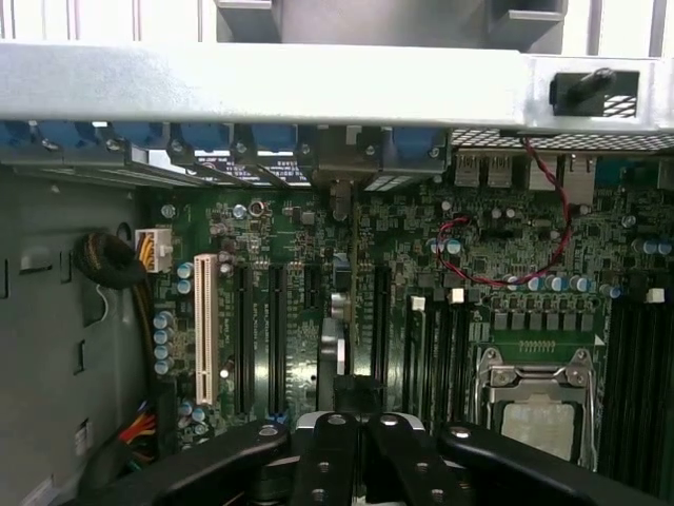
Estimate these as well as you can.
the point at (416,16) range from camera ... 24 cm
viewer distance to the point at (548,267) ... 24 cm
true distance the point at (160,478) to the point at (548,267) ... 23 cm
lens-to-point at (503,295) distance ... 25 cm
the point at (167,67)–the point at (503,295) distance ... 22 cm
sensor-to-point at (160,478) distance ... 8 cm
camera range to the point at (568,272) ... 24 cm
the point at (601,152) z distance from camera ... 20 cm
